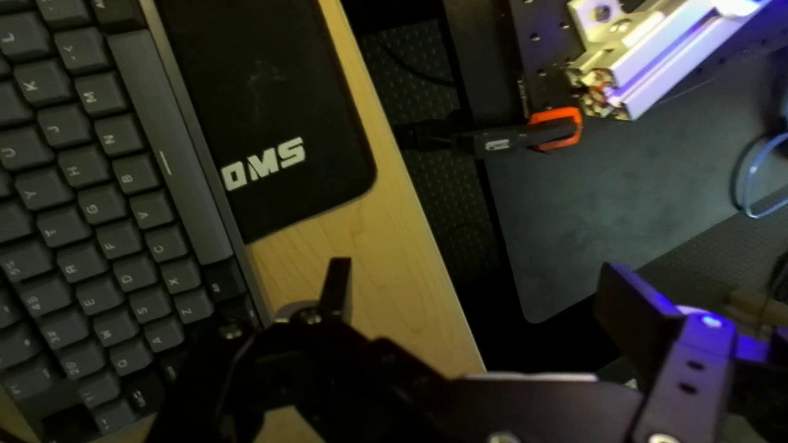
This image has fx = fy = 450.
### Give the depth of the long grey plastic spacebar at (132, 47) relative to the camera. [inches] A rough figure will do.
The long grey plastic spacebar at (132, 47) sits about 8 in away.

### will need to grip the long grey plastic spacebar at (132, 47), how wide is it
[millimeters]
My estimate is 18 mm.

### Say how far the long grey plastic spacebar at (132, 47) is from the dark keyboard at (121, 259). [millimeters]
approx 102 mm

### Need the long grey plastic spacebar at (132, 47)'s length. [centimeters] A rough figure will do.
Around 11 cm, longest side.

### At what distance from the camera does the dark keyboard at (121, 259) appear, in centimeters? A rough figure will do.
Roughly 23 cm.

